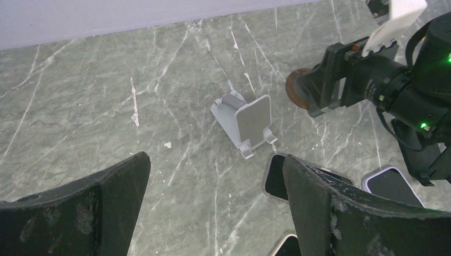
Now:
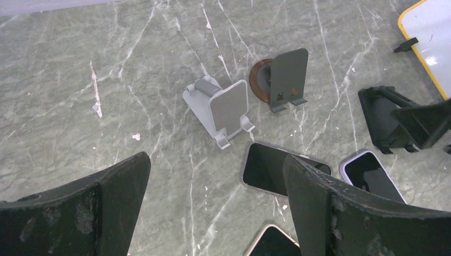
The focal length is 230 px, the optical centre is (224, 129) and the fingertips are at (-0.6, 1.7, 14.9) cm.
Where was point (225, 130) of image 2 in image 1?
[249, 141]
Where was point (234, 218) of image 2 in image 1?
[255, 226]
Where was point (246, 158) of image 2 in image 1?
[268, 169]
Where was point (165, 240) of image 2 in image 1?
[190, 242]
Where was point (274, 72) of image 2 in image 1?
[296, 88]
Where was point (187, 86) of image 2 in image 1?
[215, 100]
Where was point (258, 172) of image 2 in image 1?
[280, 182]
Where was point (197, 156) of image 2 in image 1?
[222, 164]
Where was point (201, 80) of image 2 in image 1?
[228, 95]
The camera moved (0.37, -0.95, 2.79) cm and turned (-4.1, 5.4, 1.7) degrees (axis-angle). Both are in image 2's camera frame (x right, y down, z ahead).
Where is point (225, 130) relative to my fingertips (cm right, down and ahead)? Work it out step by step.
Same point in image 1: (249, 141)
Lens distortion: small
With the camera's turn undone = (249, 141) rotated by (4.1, -5.4, -1.7) degrees = (227, 124)
Parallax in y = 124 - 130 = -6 px, too small to triangulate
Depth by eye ≈ 35.7 cm
Right of the camera = (x - centre x) · depth / focal length = (225 - 224) · 35.7 / 230 = 0.2 cm
Down from the camera = (y - centre y) · depth / focal length = (130 - 129) · 35.7 / 230 = 0.2 cm
Offset = (right, down, depth) - fingertips = (0.2, 0.2, 35.7) - (-0.6, 1.7, 14.9) = (0.8, -1.5, 20.8) cm
Would closing now pinch that exact spot? no
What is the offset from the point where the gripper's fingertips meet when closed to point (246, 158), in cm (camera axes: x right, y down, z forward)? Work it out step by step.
Same point in image 1: (268, 169)
Lens distortion: small
With the camera's turn undone = (268, 169) rotated by (4.1, -5.4, -1.7) degrees = (246, 151)
Parallax in y = 151 - 158 = -7 px, too small to triangulate
Depth by eye ≈ 37.2 cm
Right of the camera = (x - centre x) · depth / focal length = (246 - 224) · 37.2 / 230 = 3.6 cm
Down from the camera = (y - centre y) · depth / focal length = (158 - 129) · 37.2 / 230 = 4.7 cm
Offset = (right, down, depth) - fingertips = (3.6, 4.7, 37.2) - (-0.6, 1.7, 14.9) = (4.2, 3.0, 22.3) cm
Would closing now pinch that exact spot? no
